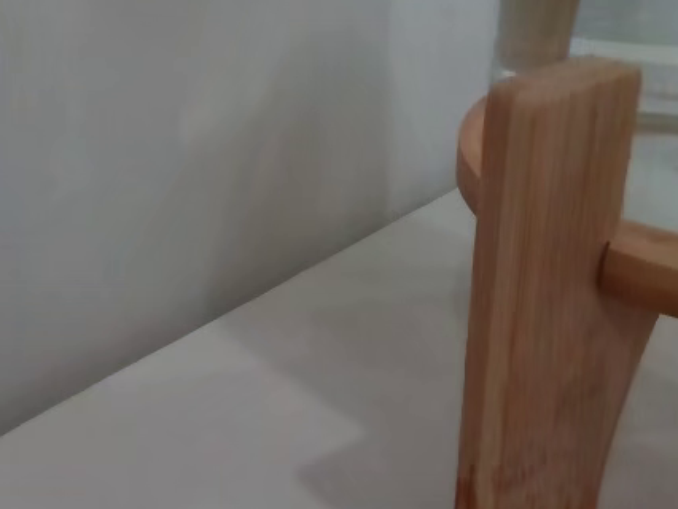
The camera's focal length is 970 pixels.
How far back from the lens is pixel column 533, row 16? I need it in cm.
23.7

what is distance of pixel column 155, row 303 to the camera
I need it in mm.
362

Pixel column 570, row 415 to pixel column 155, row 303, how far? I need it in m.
0.174

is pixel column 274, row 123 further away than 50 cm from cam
no

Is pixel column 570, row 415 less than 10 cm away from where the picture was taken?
no

